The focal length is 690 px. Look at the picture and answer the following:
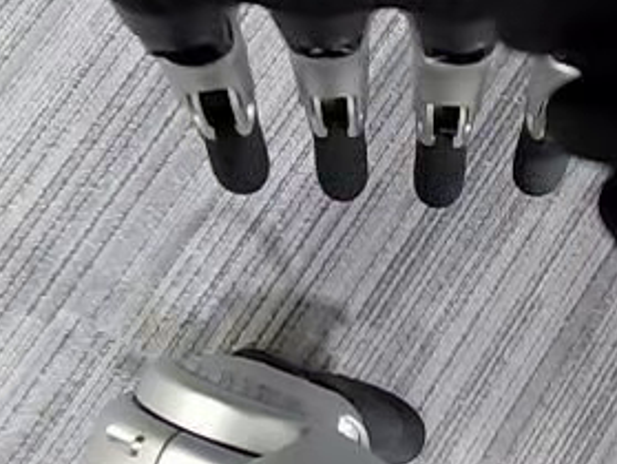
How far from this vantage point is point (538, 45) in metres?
0.066

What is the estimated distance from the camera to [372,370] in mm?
569

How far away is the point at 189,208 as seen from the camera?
1.885 ft

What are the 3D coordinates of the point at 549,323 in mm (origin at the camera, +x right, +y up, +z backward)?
(212, -80, -574)

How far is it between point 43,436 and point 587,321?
461 mm

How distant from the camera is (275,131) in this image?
57.7 centimetres

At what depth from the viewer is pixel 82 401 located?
0.570 metres

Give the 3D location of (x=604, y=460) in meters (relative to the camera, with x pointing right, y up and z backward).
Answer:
(0.269, -0.209, -0.571)

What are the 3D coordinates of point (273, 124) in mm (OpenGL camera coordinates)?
(-25, 84, -577)

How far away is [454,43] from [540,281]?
0.486 metres

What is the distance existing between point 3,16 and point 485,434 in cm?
49.7

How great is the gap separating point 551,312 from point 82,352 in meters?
0.389

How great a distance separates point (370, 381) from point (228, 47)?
1.508ft

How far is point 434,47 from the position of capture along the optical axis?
13.7cm

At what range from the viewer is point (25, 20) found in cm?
57.8

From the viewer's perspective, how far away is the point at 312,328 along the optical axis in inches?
22.53

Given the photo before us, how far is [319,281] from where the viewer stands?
0.572 m

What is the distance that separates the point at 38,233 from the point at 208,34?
0.484 m
